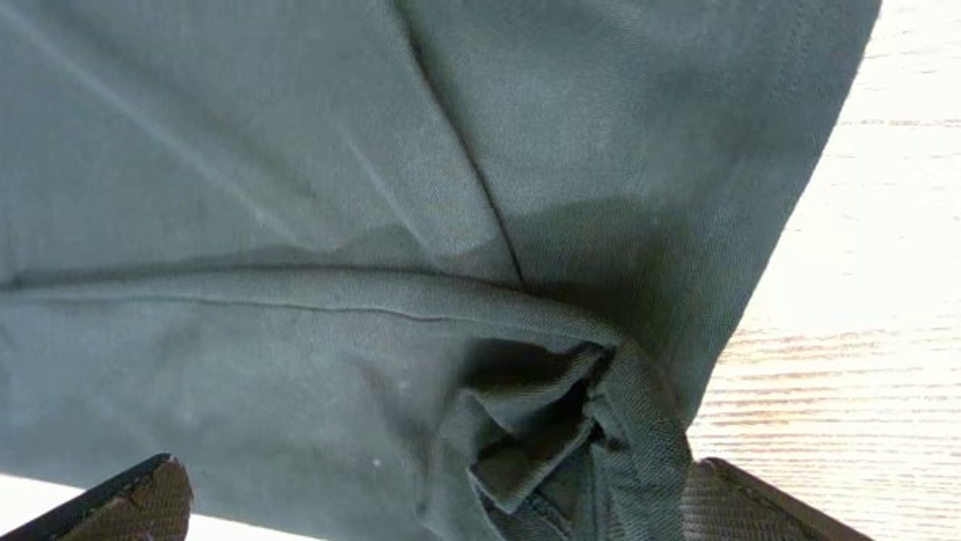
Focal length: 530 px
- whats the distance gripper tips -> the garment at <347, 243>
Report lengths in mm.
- 130 mm.
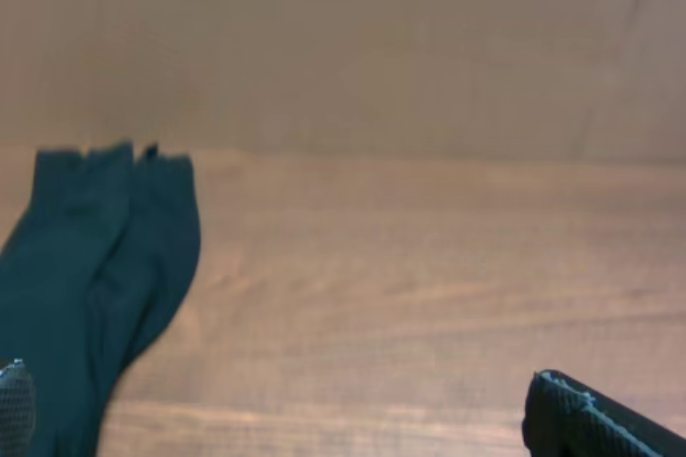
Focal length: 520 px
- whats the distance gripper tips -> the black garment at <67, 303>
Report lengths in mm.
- 282 mm.
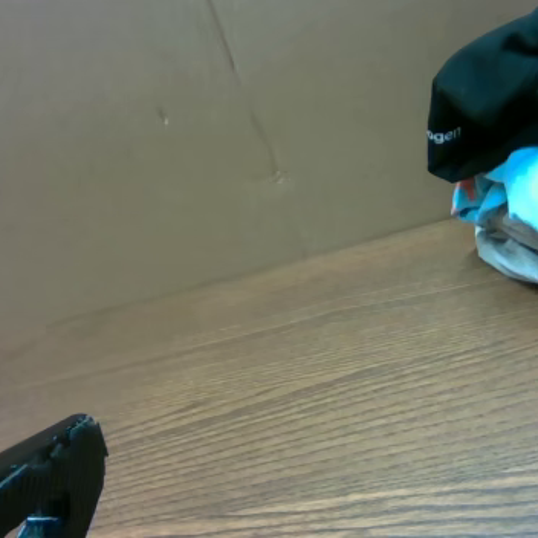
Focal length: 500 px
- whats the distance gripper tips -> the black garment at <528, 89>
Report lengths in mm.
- 334 mm.
